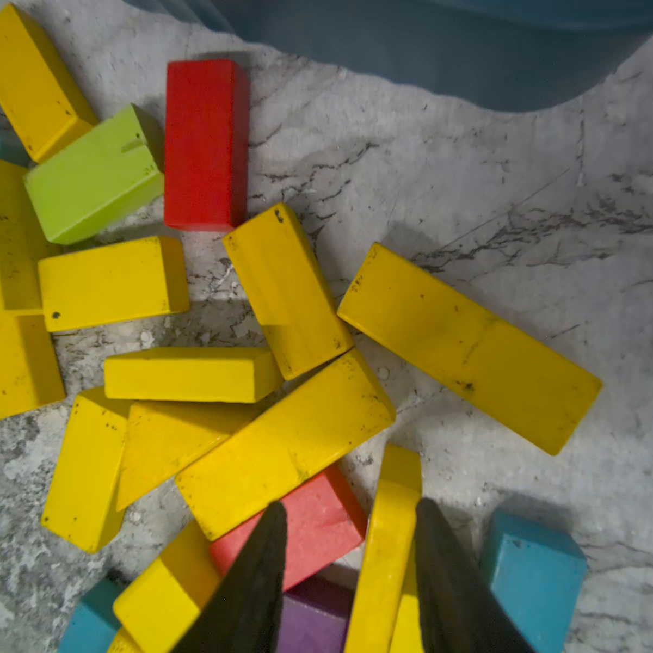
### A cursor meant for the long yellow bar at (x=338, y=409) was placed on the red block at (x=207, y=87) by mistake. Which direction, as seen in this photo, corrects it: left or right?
right

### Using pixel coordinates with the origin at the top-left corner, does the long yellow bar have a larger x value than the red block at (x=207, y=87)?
yes

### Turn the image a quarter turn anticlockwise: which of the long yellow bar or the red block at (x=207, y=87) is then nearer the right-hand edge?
the long yellow bar

